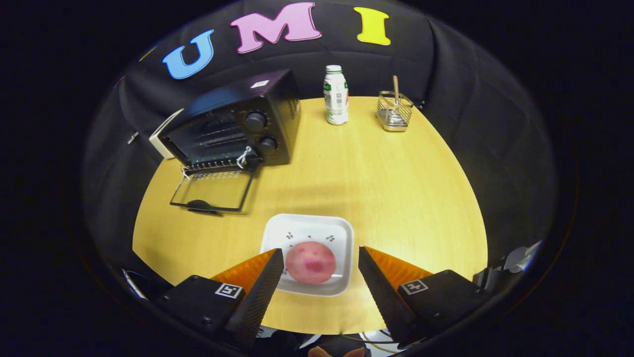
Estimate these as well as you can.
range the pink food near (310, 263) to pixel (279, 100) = 33.0 centimeters
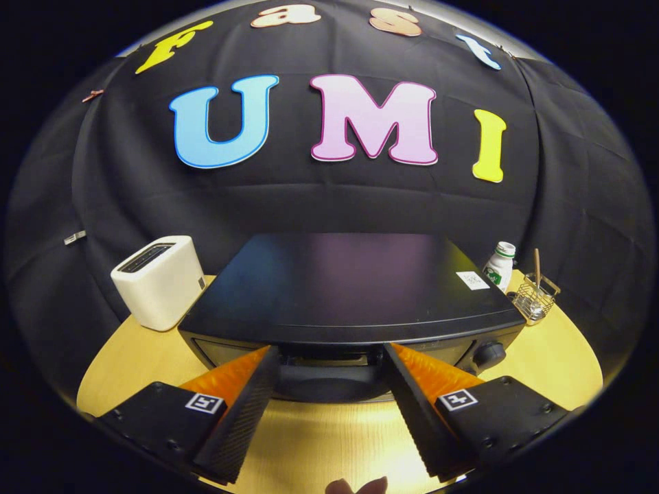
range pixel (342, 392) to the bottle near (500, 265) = 35.9 centimeters
